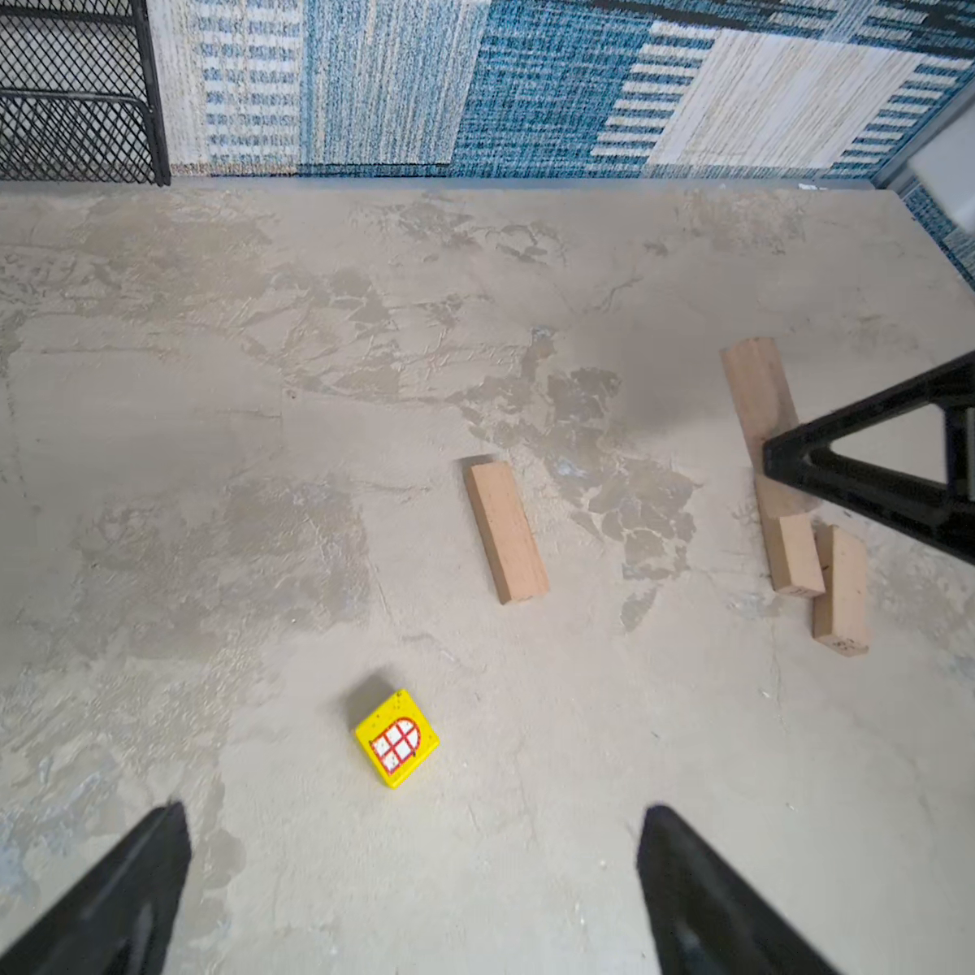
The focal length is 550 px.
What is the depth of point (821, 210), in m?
0.560
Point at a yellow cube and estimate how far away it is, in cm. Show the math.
Position in the image: (393, 736)
Endpoints: (369, 758), (425, 719)
Size in the image = √((425 - 369)² + (758 - 719)²) = 68 px
Real size ≈ 2.9 cm
Depth = focal length × real size / size in the image = 550 × 2.9 / 68 = 23.5 cm
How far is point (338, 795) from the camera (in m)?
0.249
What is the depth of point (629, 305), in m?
0.432
